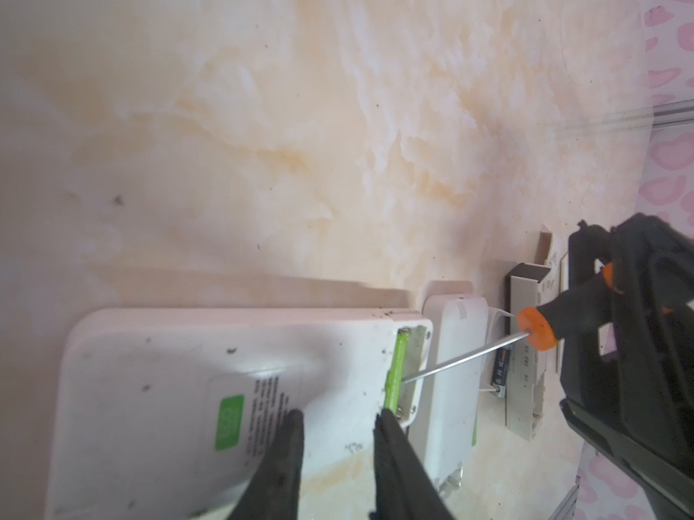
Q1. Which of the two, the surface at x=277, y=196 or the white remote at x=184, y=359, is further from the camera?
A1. The surface at x=277, y=196.

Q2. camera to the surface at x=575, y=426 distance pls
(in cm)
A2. 16.8 centimetres.

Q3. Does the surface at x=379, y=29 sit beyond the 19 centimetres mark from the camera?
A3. No.

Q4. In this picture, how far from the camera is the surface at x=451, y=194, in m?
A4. 0.170 metres.

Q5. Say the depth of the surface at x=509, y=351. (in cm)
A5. 24.0 centimetres.

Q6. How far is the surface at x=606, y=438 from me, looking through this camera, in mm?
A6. 137 millimetres.

